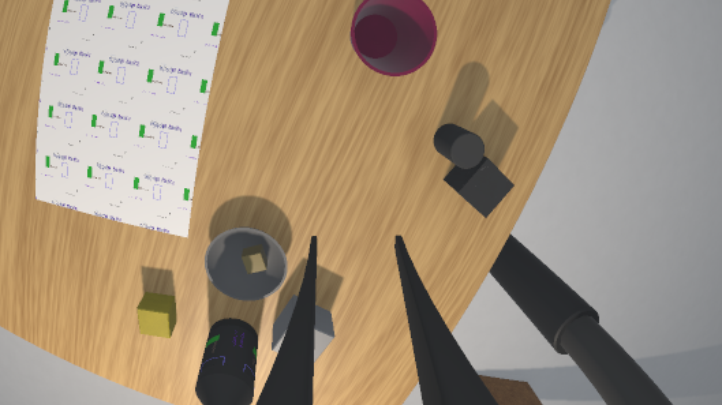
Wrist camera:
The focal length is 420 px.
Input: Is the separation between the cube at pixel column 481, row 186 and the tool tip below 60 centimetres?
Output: Yes
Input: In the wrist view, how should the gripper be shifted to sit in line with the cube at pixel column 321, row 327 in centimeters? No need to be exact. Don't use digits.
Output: Left by two centimetres; down by twenty-four centimetres
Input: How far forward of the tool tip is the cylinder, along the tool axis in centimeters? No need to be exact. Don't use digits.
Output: Twenty-one centimetres
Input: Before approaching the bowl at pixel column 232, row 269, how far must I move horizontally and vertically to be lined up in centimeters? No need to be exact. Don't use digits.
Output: Left by thirteen centimetres; down by nineteen centimetres
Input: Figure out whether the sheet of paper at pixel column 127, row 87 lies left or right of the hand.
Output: Left
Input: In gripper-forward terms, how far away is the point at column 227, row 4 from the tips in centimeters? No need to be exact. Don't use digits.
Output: Twenty-seven centimetres
